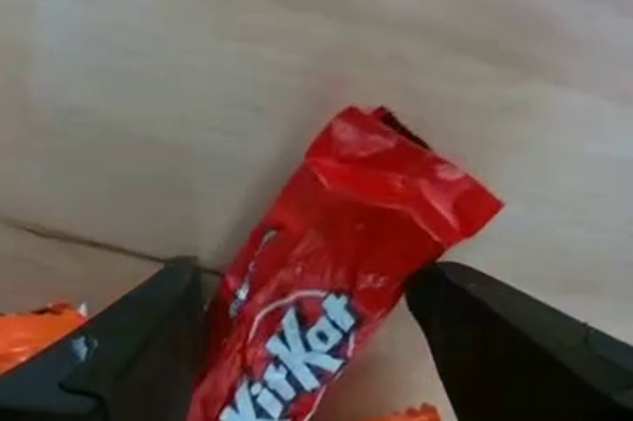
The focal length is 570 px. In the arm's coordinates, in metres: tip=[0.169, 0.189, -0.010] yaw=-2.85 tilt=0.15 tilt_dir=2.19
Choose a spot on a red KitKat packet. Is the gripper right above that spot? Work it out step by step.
Red KitKat packet: pixel (319, 314)
Where the gripper would land: (328, 285)
Offset right in the image ~ -0.003 m
Offset up in the image ~ 0.004 m
Image right, in the arm's axes = (cos(yaw), sin(yaw)) = (cos(-2.85), sin(-2.85)) = (-0.958, -0.287)
Image up, in the arm's axes = (-sin(yaw), cos(yaw)) = (0.287, -0.958)
Move = offset right * image right + offset up * image up = -0.003 * (-0.958, -0.287) + 0.004 * (0.287, -0.958) = (0.004, -0.003) m
Goal = tip + move = (0.169, 0.189) + (0.004, -0.003) = (0.173, 0.186) m
Length of the move = sqrt(0.004**2 + (-0.003)**2) = 0.005 m
Lined up (within 0.02 m)? 0.005 < 0.02, so yes
